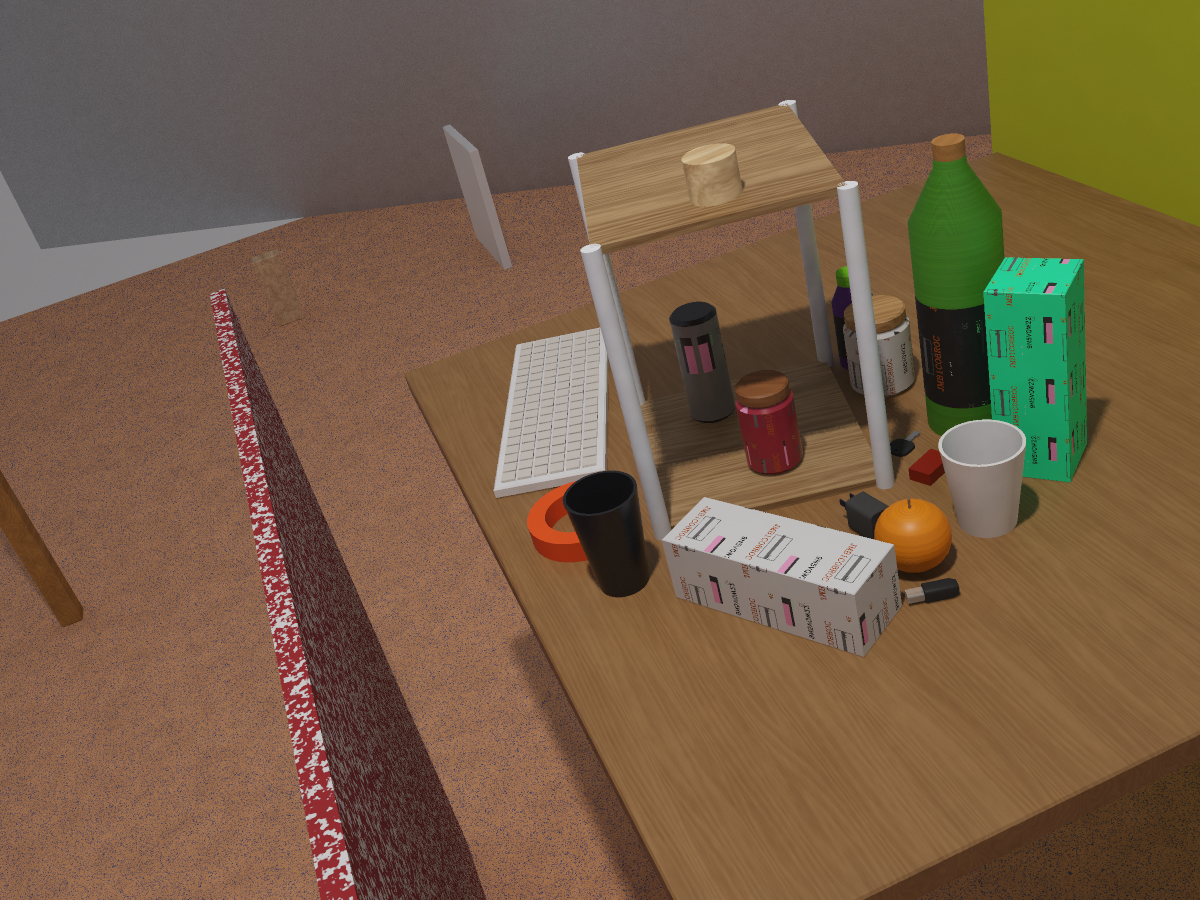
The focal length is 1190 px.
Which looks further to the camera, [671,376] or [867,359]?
[671,376]

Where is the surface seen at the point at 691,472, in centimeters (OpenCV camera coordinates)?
(10.0, 2.5, 129.9)

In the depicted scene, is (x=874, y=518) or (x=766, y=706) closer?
(x=766, y=706)

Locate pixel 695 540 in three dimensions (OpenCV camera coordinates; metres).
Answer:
(0.087, 0.083, 1.091)

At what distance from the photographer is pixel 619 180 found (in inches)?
46.92

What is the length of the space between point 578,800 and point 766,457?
1144 millimetres

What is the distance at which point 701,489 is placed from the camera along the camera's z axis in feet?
4.158

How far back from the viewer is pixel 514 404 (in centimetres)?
150.3

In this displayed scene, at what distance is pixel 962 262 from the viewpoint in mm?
1136

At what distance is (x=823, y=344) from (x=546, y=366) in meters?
0.370

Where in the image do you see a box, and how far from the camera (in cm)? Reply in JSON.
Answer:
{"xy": [785, 574], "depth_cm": 102.2}

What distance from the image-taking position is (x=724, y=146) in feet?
3.555

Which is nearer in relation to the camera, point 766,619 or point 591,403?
point 766,619

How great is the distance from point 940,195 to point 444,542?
203.6 centimetres

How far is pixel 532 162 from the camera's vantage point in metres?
4.970

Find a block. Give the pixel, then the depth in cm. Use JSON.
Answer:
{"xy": [927, 468], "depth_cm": 119.7}

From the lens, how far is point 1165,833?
184.4 cm

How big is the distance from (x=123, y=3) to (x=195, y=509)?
280.6 cm

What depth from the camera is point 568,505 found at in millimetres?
1133
